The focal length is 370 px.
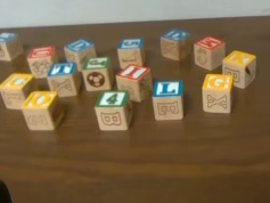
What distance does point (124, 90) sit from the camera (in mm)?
397

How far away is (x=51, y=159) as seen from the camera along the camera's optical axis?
37.7 centimetres

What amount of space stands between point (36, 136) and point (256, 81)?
256 mm

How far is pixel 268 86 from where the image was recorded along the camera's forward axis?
0.421 m

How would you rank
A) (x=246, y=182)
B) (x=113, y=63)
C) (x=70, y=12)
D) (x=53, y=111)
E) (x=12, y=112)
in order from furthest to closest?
(x=70, y=12)
(x=113, y=63)
(x=12, y=112)
(x=53, y=111)
(x=246, y=182)

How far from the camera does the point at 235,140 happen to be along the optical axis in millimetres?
355

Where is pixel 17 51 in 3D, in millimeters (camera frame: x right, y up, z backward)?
(-169, 74, -569)

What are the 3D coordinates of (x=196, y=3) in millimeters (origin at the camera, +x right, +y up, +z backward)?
(102, 161, -596)

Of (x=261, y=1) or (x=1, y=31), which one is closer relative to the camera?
(x=261, y=1)

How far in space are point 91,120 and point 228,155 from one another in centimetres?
15.6

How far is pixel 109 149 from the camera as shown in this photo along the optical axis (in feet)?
1.232

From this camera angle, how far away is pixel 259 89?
0.418 metres

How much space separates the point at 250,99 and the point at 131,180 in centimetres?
16.5

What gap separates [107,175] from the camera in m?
0.347

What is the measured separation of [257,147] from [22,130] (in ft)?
0.813

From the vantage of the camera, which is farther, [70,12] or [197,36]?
[70,12]

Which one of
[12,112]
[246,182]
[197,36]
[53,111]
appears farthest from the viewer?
[197,36]

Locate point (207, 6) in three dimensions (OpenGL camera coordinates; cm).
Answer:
(12.1, 15.8, -59.5)

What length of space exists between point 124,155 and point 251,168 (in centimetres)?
11.9

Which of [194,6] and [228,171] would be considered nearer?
[228,171]

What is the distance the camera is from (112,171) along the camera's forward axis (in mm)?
349

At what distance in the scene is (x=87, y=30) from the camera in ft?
2.043

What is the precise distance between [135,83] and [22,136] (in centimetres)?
13.0
